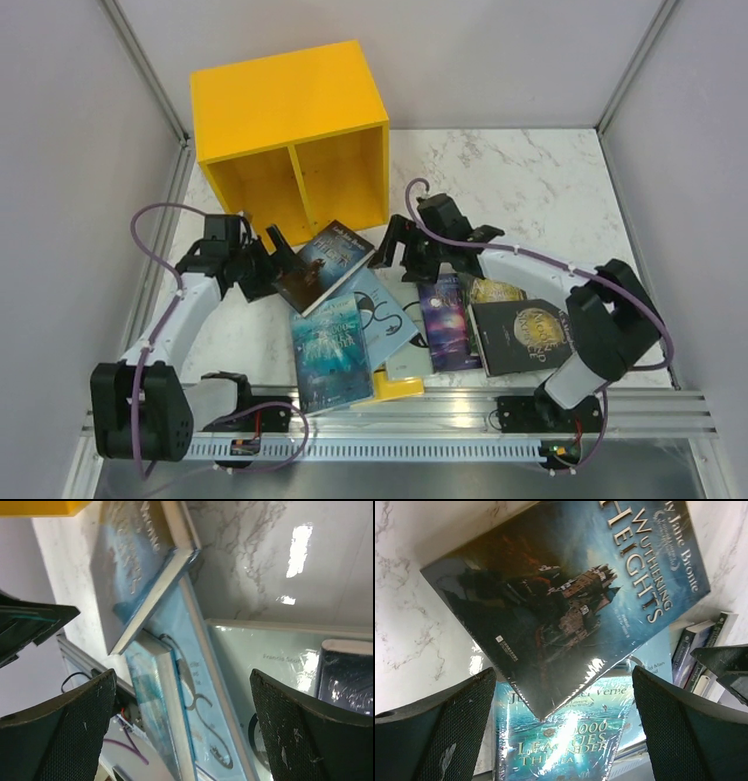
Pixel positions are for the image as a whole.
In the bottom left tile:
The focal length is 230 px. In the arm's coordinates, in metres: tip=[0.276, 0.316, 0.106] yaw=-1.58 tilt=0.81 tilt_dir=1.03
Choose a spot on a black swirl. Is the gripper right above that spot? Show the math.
Black swirl: at (200, 682)
Going straight down, the gripper lands at: (231, 641)
Offset right in the image ≈ -0.016 m
Offset up in the image ≈ -0.039 m
Image right, in the arm's axes = (cos(yaw), sin(yaw)) = (cos(-1.58), sin(-1.58)) = (-0.009, -1.000)
Image up, in the arm's axes = (-sin(yaw), cos(yaw)) = (1.000, -0.009)
Move = offset right * image right + offset up * image up = -0.016 * (-0.009, -1.000) + (-0.039) * (1.000, -0.009) = (-0.039, 0.016) m
New position = tip + move = (0.276, 0.316) + (-0.039, 0.016) = (0.237, 0.332) m
Length of the move = sqrt((-0.039)^2 + 0.016^2) = 0.042 m
Lined up (within 0.02 m)? 0.042 >= 0.02, so no
